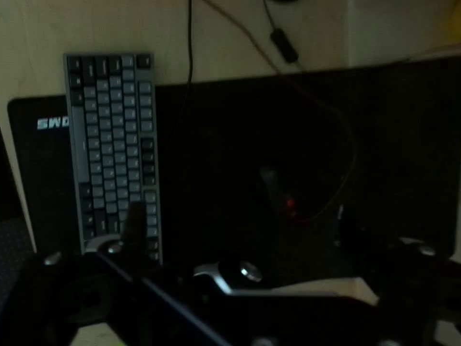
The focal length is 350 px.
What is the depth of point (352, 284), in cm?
71.1
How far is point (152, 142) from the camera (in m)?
0.538
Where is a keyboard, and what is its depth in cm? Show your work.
Pixel: (109, 78)
Endpoints: (108, 54), (116, 233)
Size in the image = sqrt((116 - 108)^2 + (233 - 54)^2) = 179 px
Physical size ≈ 27.2 cm
Depth = focal length * physical size / size in the image = 350 * 27.2 / 179 = 53.2 cm
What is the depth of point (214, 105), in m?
0.581
